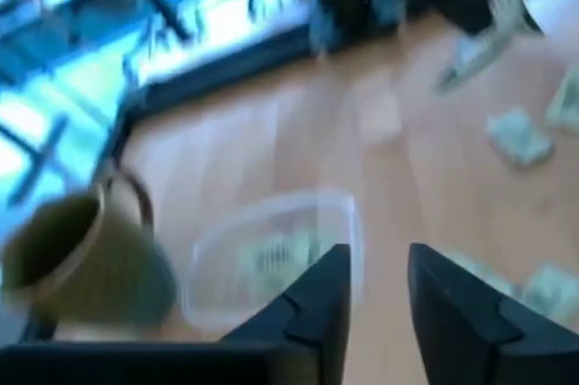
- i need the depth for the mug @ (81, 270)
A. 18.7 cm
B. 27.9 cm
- B
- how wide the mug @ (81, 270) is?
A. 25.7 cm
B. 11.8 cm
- B
